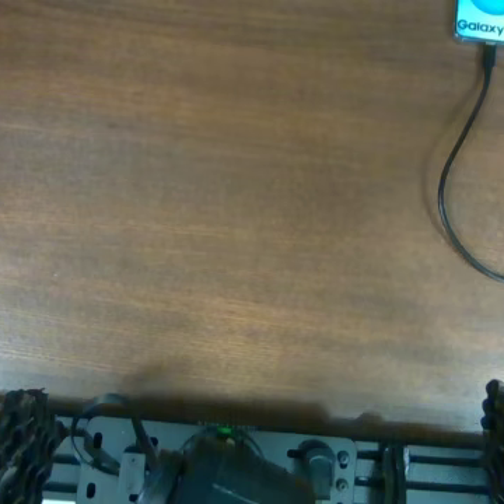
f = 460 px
What forward advance puts the fingertips level with the phone at (x=494, y=21)?
~381mm
What's the vertical misalignment between the gripper heading and the phone at (x=494, y=21), seen in the wrist cam?
Up by 81mm
If the gripper were to line up with the phone at (x=494, y=21), would it shift left or right?
Right
